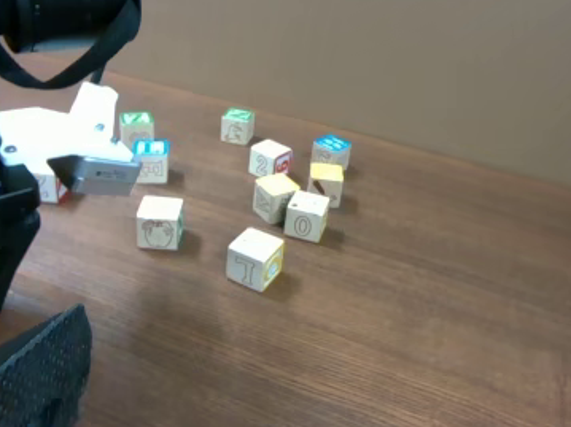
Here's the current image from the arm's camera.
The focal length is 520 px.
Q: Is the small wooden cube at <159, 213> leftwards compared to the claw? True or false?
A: True.
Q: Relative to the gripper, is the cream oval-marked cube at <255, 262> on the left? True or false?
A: True.
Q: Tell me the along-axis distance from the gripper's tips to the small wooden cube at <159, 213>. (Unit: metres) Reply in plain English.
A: About 0.257 meters, forward only.
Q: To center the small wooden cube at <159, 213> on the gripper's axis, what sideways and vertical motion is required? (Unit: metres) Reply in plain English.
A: You'd move 0.136 meters to the left and 0.132 meters down.
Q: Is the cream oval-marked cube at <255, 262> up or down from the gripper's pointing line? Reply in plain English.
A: Go down.
